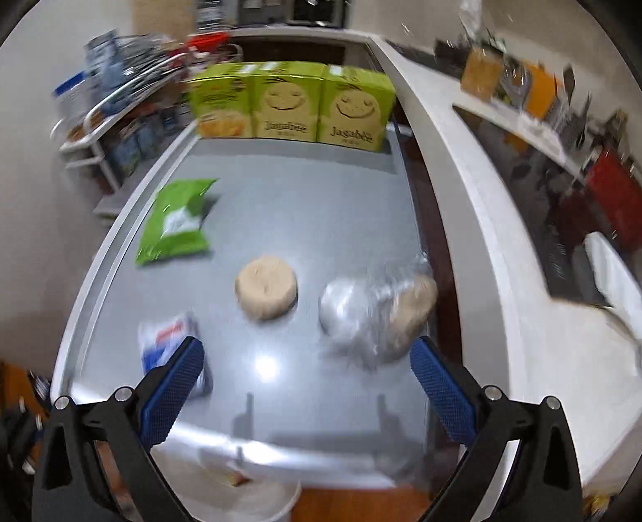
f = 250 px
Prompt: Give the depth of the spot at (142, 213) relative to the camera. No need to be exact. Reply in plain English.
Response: From the viewpoint of this photo, the spot at (142, 213) is 0.27 m away.

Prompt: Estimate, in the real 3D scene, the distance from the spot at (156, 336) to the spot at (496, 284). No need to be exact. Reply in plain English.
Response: From the spot at (156, 336) to the spot at (496, 284) it is 0.24 m.

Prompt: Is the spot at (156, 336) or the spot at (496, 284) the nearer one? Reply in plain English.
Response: Looking at the spot at (156, 336) and the spot at (496, 284), what sits nearer the lens is the spot at (496, 284).

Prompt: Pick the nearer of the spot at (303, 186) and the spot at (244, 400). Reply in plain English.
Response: Checking the spot at (303, 186) against the spot at (244, 400), the one with less depth is the spot at (244, 400).

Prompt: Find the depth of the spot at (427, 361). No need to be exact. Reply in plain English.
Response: From where the picture was taken, the spot at (427, 361) is about 0.09 m away.

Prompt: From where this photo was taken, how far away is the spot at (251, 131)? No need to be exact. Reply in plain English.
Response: The depth of the spot at (251, 131) is 0.36 m.

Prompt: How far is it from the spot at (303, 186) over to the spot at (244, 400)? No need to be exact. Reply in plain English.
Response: The spot at (303, 186) and the spot at (244, 400) sit about 0.25 m from each other.

